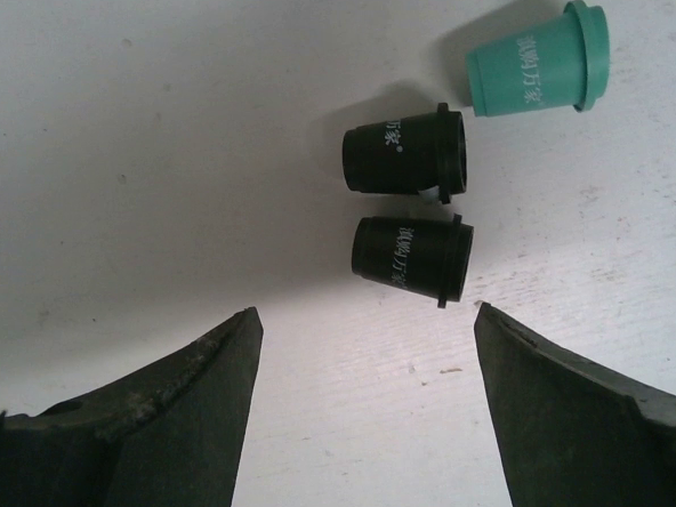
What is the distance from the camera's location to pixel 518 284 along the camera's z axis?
0.192m

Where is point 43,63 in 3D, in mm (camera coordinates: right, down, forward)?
(-128, -83, 192)

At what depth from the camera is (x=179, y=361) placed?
0.327 ft

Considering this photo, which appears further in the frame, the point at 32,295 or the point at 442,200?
the point at 32,295

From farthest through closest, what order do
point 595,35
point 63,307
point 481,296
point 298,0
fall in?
1. point 63,307
2. point 481,296
3. point 298,0
4. point 595,35

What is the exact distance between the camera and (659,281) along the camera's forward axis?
0.185 metres

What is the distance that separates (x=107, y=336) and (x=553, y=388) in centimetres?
20.4

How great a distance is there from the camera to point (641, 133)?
0.566 feet

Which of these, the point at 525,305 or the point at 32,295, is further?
the point at 32,295

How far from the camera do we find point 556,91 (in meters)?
0.148

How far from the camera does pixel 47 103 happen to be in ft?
0.641

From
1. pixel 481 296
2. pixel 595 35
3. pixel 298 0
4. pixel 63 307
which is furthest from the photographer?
pixel 63 307

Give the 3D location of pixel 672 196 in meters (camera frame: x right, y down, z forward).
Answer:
(0.133, -0.023, 0.177)

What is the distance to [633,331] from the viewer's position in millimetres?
191

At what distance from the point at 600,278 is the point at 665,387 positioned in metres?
0.060

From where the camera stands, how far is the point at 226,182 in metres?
0.195

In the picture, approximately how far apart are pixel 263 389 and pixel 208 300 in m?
0.051

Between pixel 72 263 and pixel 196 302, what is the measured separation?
64mm

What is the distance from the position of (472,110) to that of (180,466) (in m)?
0.158

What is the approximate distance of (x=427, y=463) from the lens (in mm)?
218

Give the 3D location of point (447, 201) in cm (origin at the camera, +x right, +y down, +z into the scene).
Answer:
(3.9, -1.9, 16.1)

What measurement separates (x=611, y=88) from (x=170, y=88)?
0.177m

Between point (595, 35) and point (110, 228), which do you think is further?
point (110, 228)
